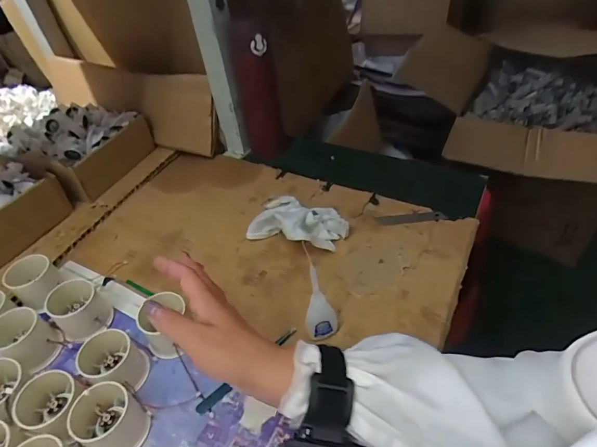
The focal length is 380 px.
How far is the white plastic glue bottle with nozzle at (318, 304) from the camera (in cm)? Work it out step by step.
Endpoints: (304, 243), (308, 332)
Real span ≈ 9.0 cm
Span in pixels = √((308 − 304)² + (332 − 243)²) = 89 px
Distance from the camera = focal length × real span / span in pixels = 380 × 9.0 / 89 = 38.4 cm
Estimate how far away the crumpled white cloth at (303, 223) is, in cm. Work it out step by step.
Endpoints: (252, 220), (348, 233)
Real span ≈ 13.3 cm
Span in pixels = √((348 − 252)² + (233 − 220)²) = 97 px
Distance from the camera = focal length × real span / span in pixels = 380 × 13.3 / 97 = 52.1 cm
